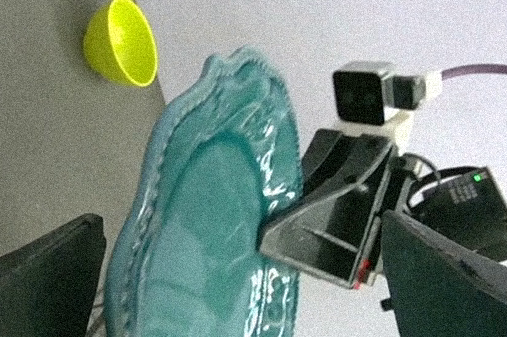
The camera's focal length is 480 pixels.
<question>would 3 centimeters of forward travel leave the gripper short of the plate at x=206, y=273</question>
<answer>nope</answer>
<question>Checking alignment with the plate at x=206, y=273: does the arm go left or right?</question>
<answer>left</answer>
